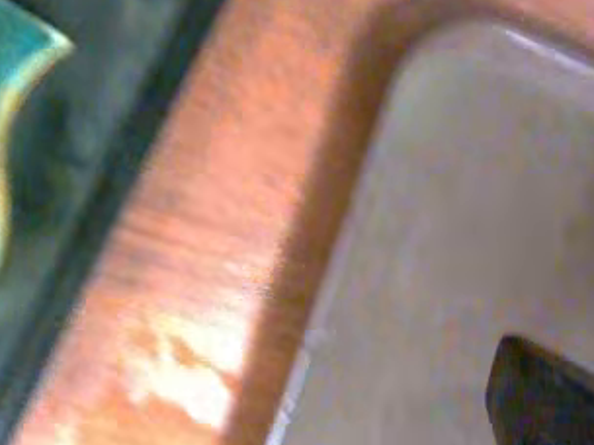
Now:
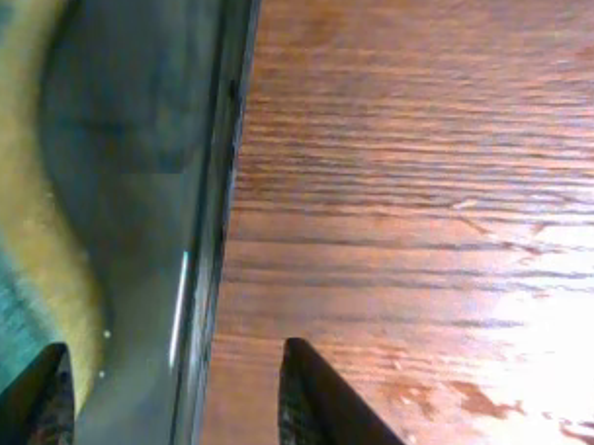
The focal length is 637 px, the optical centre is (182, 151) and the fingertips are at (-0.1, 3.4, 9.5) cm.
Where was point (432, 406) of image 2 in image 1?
[157, 351]
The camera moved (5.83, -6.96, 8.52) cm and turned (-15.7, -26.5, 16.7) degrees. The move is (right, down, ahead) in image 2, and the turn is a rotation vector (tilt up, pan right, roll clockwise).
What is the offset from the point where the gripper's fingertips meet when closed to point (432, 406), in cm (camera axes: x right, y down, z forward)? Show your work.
Same point in image 1: (157, 351)
Lens distortion: small
Corrected for the turn = (157, 351) rotated by (15.7, 26.5, -16.7) degrees = (499, 134)
Parallax in y = 134 − 406 = -272 px
Pixels from centre = 134 − 151 = -17 px
Depth = (focal length × move down − pixels from centre × move ahead) / parallax = (637 × (-6.96) − (-17) × 8.52) / (-272) = (-4433.52 − (-144.84)) / (-272) = -4288.68 / (-272) = 15.8 cm
Right of the camera = (x − centre x) × depth / focal length = (432 − 182) × 15.8 / 637 = 6.2 cm
Down from the camera = (y − centre y) × depth / focal length = (406 − 151) × 15.8 / 637 = 6.3 cm
From the fingertips = (right, down, depth) − fingertips = (6.2, 6.3, 15.8) − (-0.1, 3.4, 9.5) = (6.3, 2.9, 6.3) cm
Between the fingers? no
